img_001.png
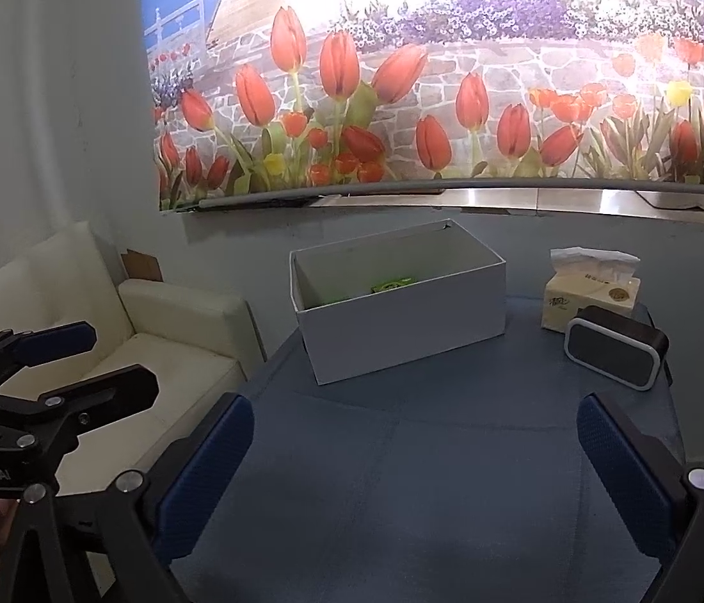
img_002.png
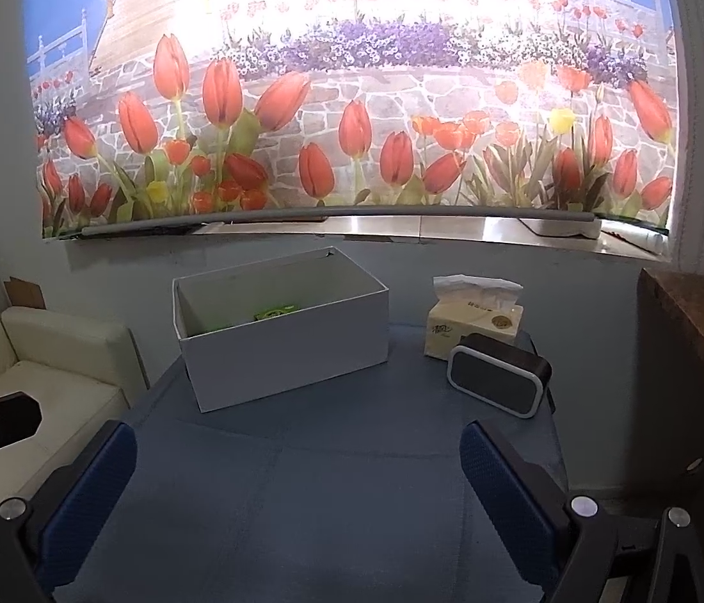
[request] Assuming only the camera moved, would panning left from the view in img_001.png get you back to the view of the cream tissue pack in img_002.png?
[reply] no
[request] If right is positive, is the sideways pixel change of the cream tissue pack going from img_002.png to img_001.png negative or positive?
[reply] positive
